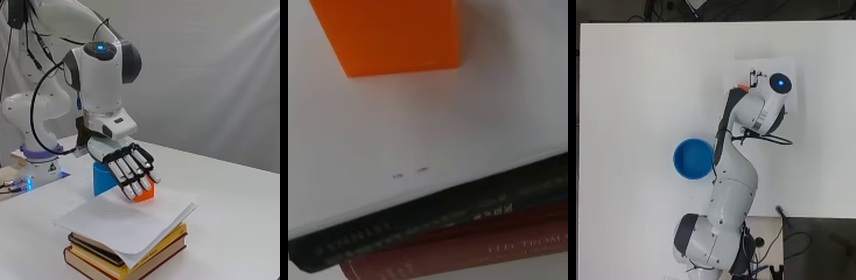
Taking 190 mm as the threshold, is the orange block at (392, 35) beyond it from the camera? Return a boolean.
False
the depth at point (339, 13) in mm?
131
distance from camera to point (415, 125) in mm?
141
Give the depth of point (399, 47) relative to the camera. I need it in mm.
145
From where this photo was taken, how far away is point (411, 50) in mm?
146
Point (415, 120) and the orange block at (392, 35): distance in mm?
35
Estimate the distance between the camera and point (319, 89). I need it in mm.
162
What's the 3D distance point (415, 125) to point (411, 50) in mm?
31
